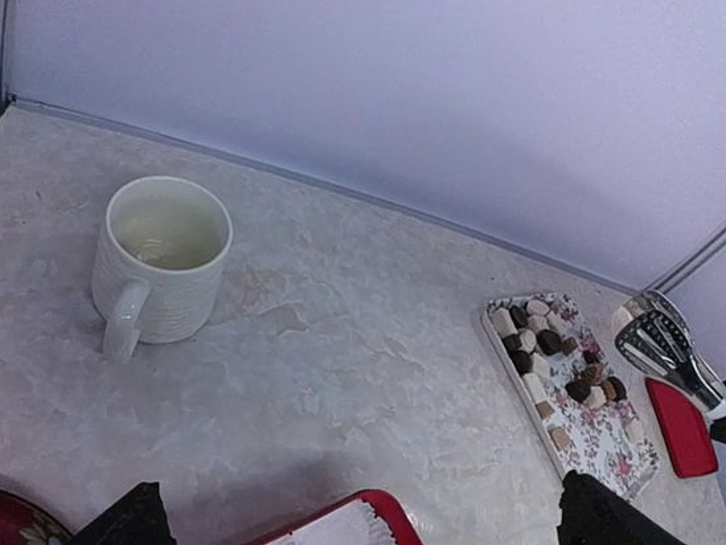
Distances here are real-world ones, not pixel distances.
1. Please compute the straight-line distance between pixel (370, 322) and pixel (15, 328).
Approx. 12.3 in
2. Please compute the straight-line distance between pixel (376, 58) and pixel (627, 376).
Approx. 22.9 in
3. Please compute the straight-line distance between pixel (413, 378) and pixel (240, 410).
Approx. 6.7 in
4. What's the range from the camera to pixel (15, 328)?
Approx. 10.7 in
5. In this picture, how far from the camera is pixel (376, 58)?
Approx. 17.8 in
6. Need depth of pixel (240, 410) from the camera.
Approx. 12.9 in
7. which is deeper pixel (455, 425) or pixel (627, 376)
Pixel (627, 376)
